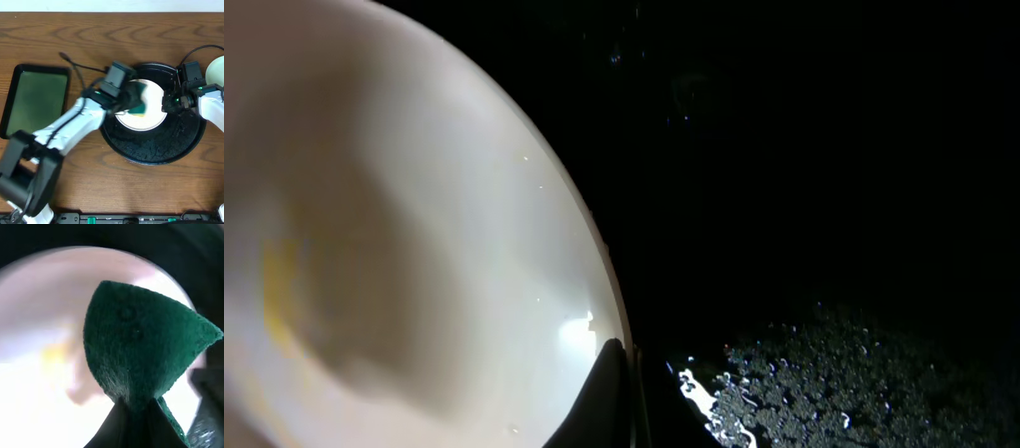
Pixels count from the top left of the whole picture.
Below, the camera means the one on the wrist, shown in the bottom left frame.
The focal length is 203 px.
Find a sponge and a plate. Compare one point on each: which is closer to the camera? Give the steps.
Sponge: at (141, 342), depth ≈ 8.3 cm
Plate: at (10, 348), depth ≈ 12.9 cm
Comparison: 8.3 < 12.9
Answer: sponge
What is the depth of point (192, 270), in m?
0.204
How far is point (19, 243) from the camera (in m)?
0.127
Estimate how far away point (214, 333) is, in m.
0.092
